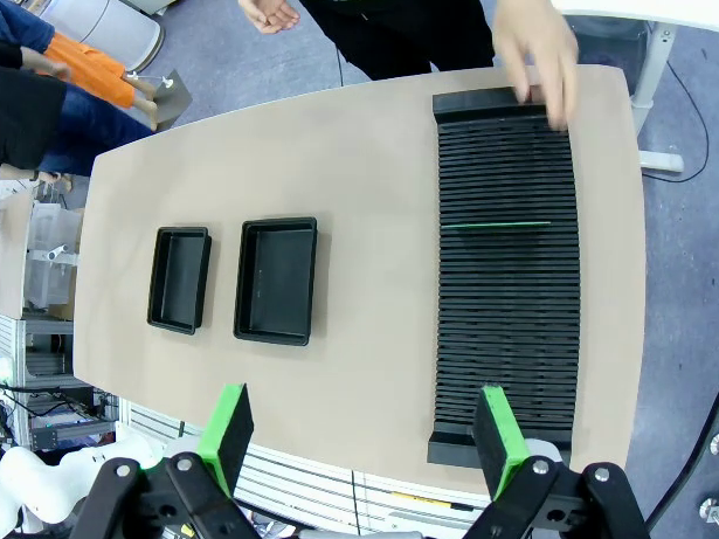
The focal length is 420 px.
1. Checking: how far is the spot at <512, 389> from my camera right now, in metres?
0.475 metres
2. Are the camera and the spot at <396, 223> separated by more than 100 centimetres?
no
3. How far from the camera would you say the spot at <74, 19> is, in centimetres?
163.0 centimetres
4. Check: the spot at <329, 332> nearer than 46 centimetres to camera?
no
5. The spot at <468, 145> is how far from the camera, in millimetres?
531 millimetres
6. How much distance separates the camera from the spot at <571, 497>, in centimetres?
8.4 centimetres
